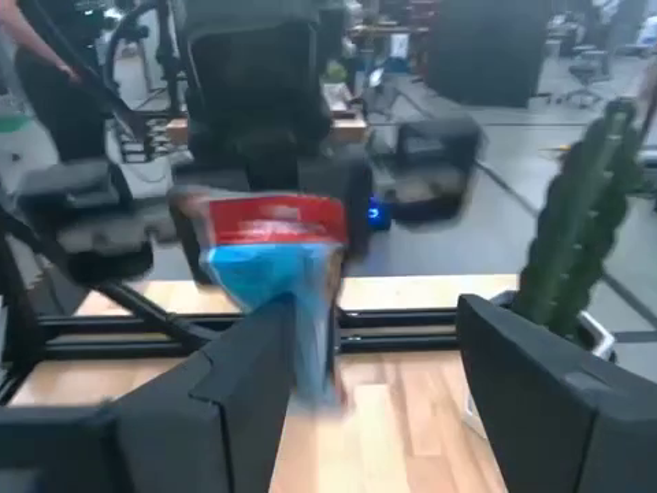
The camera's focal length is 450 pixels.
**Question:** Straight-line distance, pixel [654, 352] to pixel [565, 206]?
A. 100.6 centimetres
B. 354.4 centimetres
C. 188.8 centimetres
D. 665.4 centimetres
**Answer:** C

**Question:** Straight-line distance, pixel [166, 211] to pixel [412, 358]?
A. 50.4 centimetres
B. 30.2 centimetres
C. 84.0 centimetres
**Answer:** A

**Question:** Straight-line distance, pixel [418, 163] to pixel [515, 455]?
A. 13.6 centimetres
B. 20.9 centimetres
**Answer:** A

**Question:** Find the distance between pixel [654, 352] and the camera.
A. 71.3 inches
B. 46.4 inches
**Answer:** A

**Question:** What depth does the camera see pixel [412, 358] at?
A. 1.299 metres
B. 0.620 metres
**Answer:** B

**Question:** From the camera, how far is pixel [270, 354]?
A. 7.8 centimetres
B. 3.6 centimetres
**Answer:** A

